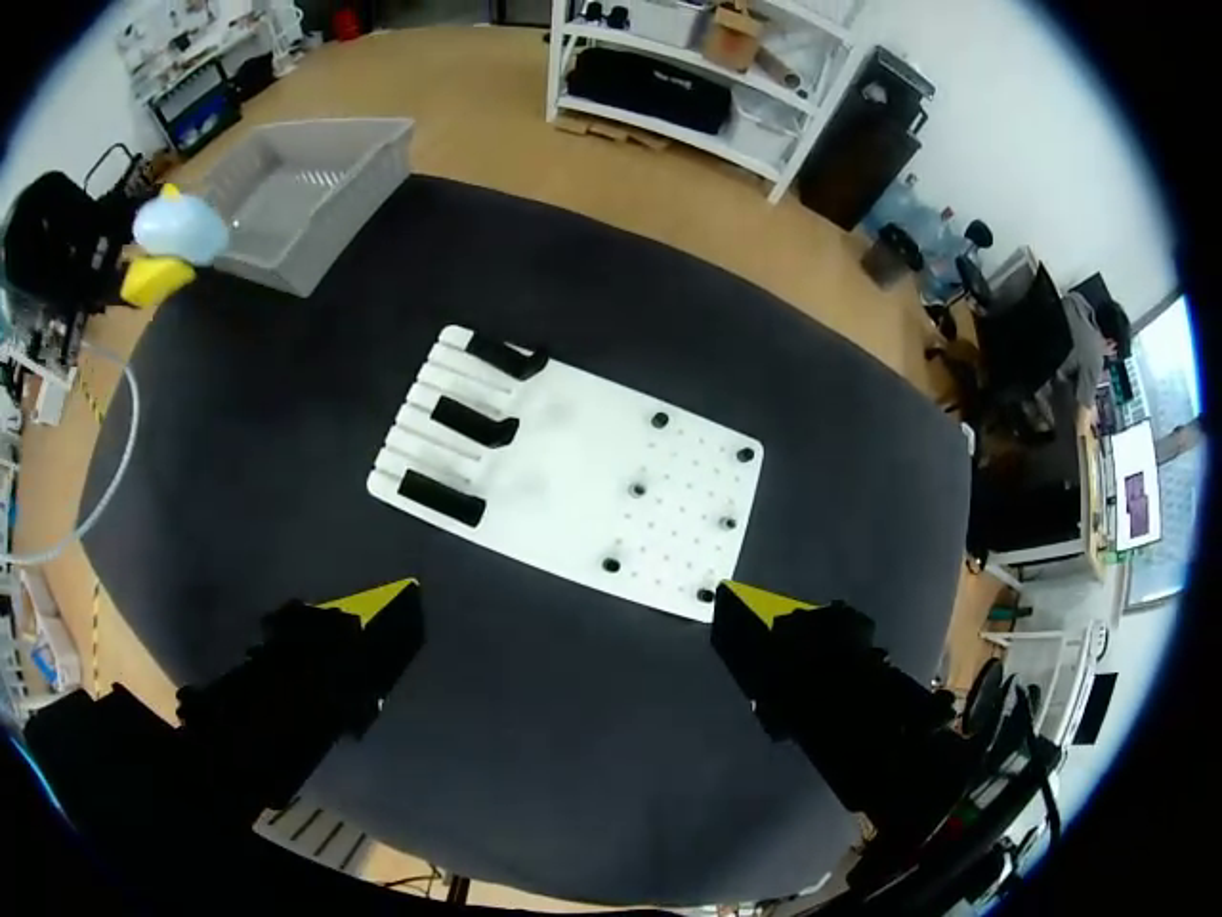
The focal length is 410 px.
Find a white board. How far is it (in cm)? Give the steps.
Location: (631, 507)
Opposite edges: (535, 565), (607, 380)
Apparent span = sqrt((607 - 535)^2 + (565 - 380)^2) = 199 px
Actual span ≈ 15.8 cm
Depth = focal length * actual span / apparent span = 410 * 15.8 / 199 = 32.6 cm
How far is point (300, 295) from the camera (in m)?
0.32
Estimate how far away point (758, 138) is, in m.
1.25
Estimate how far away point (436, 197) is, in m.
0.38
